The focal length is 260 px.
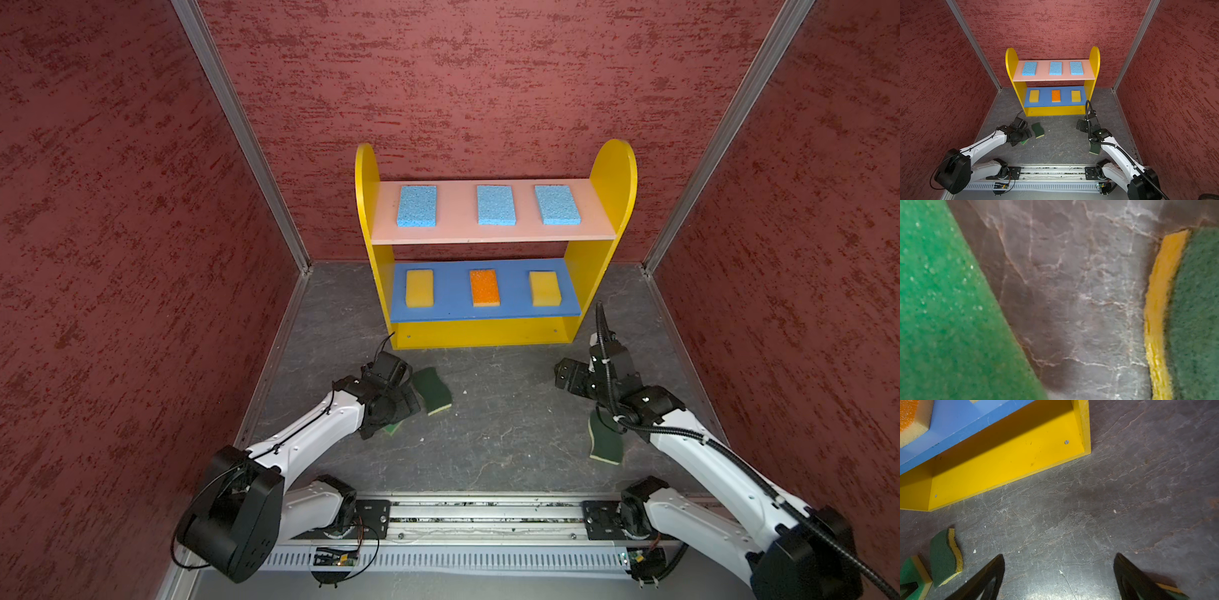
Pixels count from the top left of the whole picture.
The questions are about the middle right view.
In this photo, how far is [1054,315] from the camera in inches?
4.54

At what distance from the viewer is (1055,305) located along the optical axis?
11.5cm

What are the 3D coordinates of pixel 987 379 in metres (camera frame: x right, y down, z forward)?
(-0.025, 0.025, 0.085)

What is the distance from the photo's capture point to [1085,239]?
4.59 inches

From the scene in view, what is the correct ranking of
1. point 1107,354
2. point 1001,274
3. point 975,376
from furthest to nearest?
point 1107,354
point 1001,274
point 975,376

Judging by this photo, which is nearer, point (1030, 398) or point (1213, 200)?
point (1030, 398)

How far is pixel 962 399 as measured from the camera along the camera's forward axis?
0.082 m

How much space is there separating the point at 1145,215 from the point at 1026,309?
2.44 inches

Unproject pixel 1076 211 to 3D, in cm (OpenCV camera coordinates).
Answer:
(0.5, -3.2, 11.4)

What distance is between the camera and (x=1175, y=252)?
0.392 ft

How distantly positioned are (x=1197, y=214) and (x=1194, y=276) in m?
0.035

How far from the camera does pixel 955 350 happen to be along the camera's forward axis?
0.080 metres

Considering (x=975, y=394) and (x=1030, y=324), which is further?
(x=1030, y=324)

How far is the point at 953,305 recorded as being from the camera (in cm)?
8.0

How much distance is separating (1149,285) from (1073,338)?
4.0 centimetres

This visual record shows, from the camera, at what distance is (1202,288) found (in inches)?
4.52

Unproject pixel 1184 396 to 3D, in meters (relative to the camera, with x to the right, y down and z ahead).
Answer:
(0.049, 0.038, 0.118)

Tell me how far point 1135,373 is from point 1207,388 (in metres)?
0.028

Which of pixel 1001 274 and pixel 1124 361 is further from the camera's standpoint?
pixel 1124 361

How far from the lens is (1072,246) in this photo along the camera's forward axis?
0.115 meters

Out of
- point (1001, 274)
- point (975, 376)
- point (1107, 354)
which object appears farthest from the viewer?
point (1107, 354)

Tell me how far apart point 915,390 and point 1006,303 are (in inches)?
1.85

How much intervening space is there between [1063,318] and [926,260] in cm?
6.2
